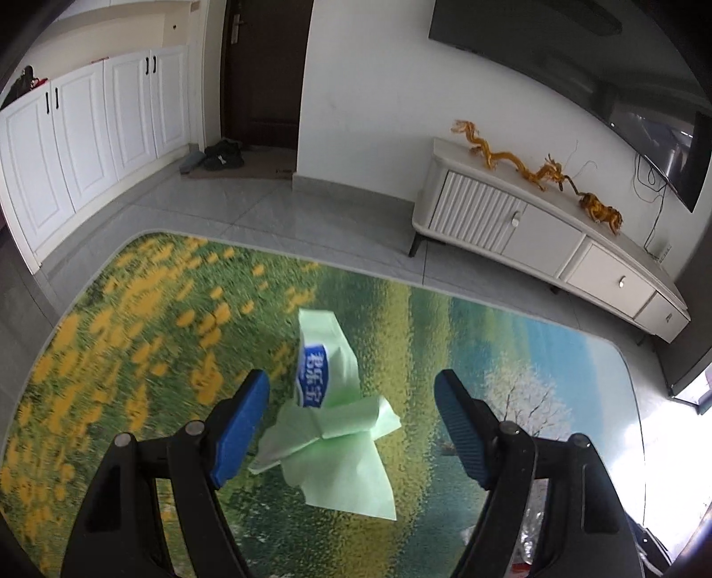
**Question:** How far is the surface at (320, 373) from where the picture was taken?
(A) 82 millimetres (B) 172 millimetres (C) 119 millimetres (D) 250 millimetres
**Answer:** (C)

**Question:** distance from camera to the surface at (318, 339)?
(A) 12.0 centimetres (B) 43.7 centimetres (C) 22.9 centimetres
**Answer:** (A)

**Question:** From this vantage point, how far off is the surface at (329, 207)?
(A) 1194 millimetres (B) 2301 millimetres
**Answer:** (A)

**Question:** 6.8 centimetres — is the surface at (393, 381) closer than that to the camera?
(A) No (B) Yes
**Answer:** (A)

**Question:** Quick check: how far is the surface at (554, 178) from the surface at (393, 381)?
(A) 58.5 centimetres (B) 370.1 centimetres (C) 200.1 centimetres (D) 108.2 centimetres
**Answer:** (D)

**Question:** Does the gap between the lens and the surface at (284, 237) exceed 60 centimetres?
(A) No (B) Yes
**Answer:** (B)

